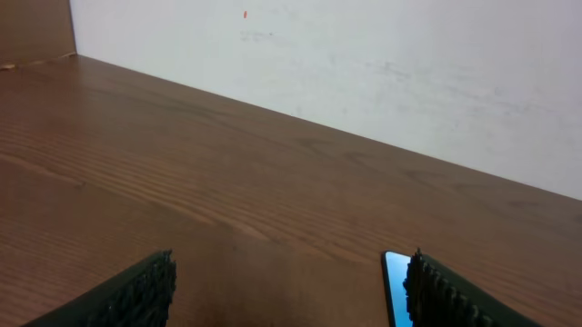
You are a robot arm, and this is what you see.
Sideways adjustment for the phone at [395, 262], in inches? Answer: 4.5 in right
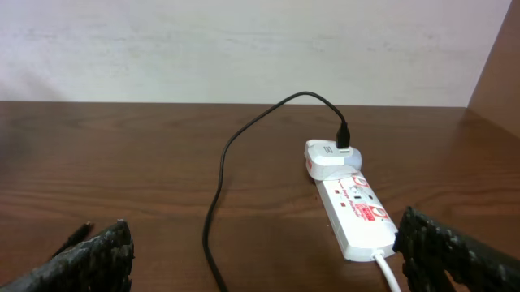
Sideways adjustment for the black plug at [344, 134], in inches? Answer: 4.3 in right
